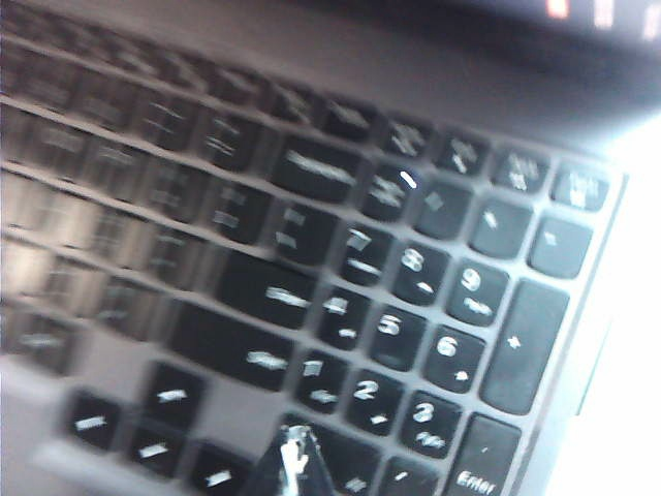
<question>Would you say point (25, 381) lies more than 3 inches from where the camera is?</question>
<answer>Yes.</answer>
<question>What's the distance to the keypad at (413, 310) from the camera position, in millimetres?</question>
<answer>~127 millimetres.</answer>
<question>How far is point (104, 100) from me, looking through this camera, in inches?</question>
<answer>~6 inches.</answer>
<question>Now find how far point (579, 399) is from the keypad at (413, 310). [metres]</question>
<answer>~0.05 metres.</answer>
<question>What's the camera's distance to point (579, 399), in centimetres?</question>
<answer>~12 centimetres.</answer>
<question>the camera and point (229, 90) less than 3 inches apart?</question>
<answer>No.</answer>
